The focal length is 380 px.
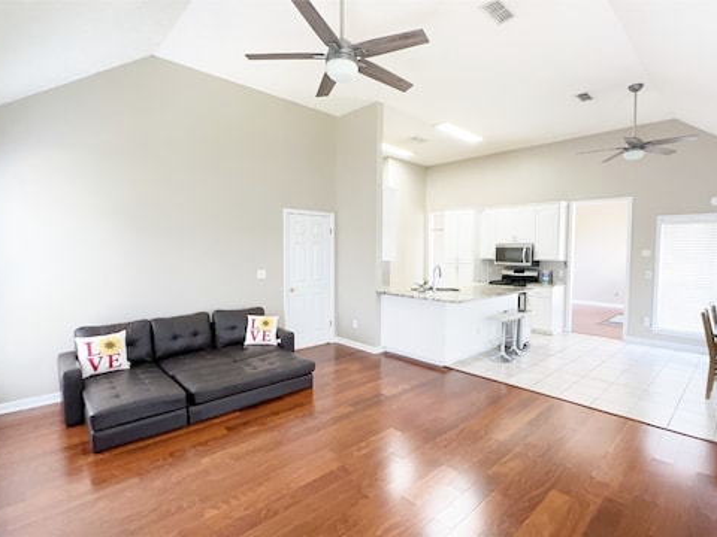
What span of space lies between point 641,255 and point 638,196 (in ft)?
3.11

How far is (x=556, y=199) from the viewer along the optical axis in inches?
258

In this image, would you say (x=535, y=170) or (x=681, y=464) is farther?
(x=535, y=170)

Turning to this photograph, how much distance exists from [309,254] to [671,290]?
5.56m

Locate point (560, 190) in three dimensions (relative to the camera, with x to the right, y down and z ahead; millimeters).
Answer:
(3655, -1407, 6494)

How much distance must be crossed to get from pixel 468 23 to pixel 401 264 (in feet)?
18.7

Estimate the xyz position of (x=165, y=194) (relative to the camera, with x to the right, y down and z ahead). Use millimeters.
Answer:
(-2184, -846, 4502)

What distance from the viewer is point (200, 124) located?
186 inches

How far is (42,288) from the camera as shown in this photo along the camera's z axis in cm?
387

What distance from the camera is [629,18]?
2817 mm

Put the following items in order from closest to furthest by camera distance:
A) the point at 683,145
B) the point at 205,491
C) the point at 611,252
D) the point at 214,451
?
the point at 205,491 → the point at 214,451 → the point at 683,145 → the point at 611,252

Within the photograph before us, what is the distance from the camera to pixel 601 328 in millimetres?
6904

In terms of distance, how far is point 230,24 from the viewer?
3.60m

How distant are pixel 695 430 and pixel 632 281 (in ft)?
11.0

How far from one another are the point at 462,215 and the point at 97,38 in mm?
6501

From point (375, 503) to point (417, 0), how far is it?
363 cm

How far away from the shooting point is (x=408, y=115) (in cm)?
565

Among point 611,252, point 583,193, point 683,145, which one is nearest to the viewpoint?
point 683,145

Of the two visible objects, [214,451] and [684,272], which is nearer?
[214,451]

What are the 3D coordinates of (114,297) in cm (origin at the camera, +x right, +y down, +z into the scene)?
(-257, 31, 423)

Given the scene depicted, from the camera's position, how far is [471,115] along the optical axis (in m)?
5.41

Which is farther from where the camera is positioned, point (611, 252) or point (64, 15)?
point (611, 252)

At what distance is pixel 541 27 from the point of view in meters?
3.16
